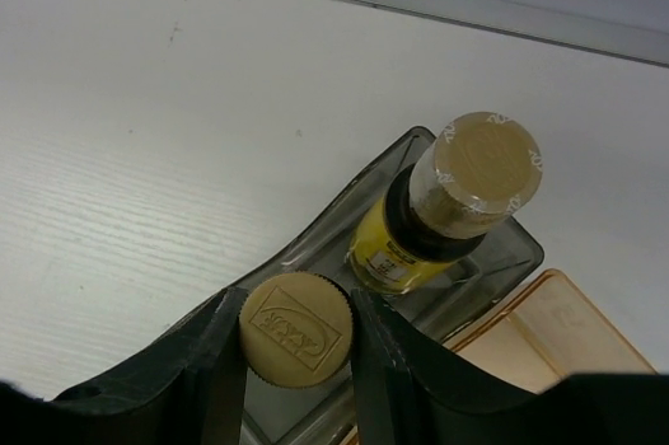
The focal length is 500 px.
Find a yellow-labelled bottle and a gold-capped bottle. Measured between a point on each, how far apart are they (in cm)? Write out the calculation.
Yellow-labelled bottle: at (455, 200), depth: about 12.3 cm
Gold-capped bottle: at (293, 329), depth: about 11.6 cm
Gap across the image: about 5.0 cm
Depth gap = 12.3 - 11.6 = 0.7 cm
Distance = sqrt(gap across the image^2 + depth gap^2) = sqrt(5.0^2 + 0.7^2) = 5.0 cm
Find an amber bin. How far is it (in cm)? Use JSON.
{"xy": [544, 335], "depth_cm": 25.1}
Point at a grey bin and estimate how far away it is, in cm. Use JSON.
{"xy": [494, 272], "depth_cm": 22.2}
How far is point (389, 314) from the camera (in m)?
0.117
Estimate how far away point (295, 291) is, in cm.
11.8
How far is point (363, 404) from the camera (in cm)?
11.8
